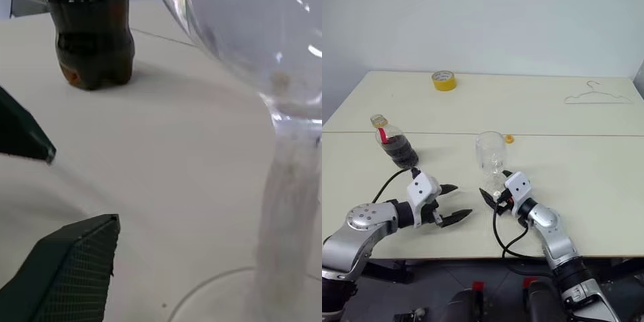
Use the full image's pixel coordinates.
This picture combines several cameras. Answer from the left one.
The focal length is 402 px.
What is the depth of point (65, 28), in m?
0.305
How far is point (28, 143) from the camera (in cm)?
15.3
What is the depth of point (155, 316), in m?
0.137
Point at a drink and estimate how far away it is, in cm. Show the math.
Pixel: (94, 25)
Edges: (56, 31), (128, 20)
Size in pixels = √((128 − 56)² + (31 − 20)²) = 73 px
Actual size ≈ 5.6 cm
Depth = focal length × actual size ÷ size in pixels = 402 × 5.6 ÷ 73 = 30.8 cm
